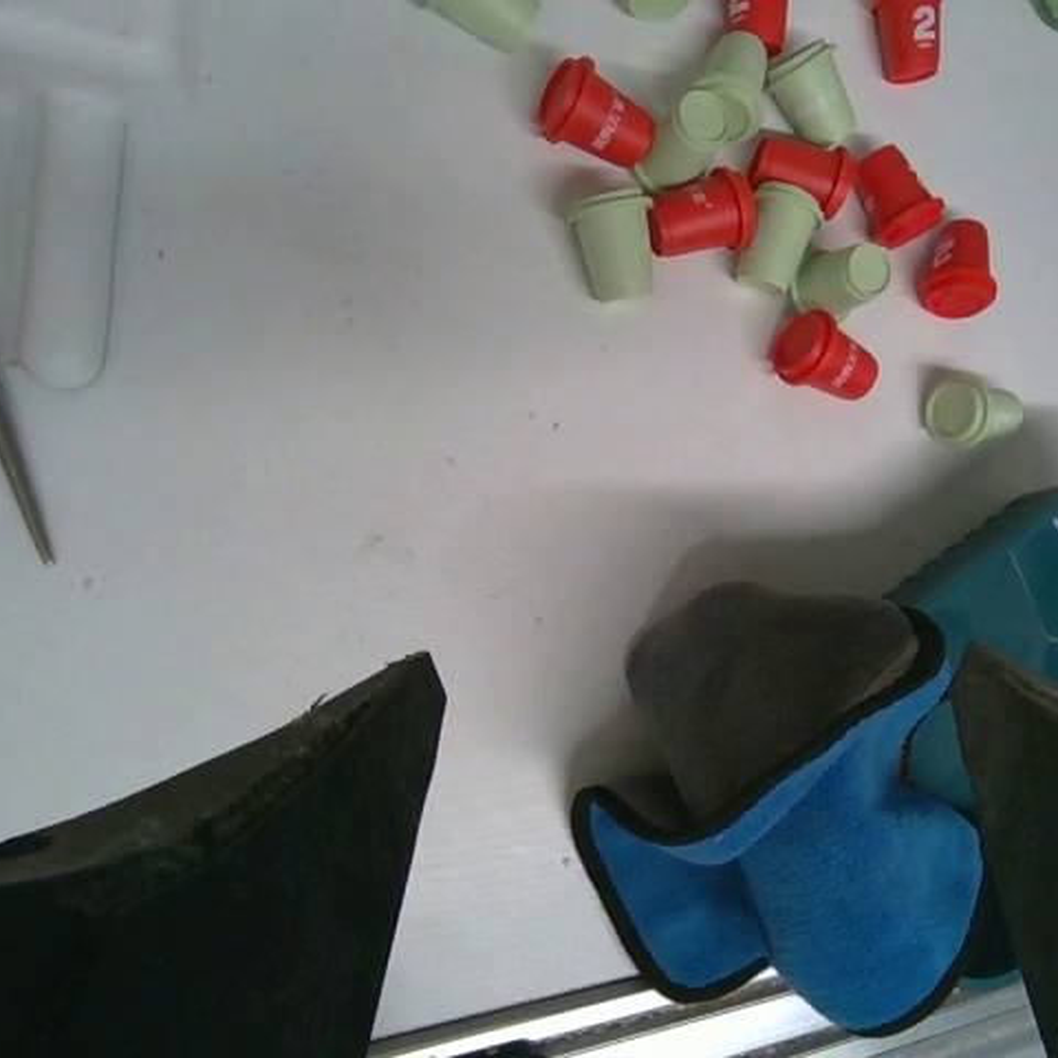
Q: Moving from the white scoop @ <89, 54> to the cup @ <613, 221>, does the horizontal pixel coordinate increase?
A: Yes
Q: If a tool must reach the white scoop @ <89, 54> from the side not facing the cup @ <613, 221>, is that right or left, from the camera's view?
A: Left
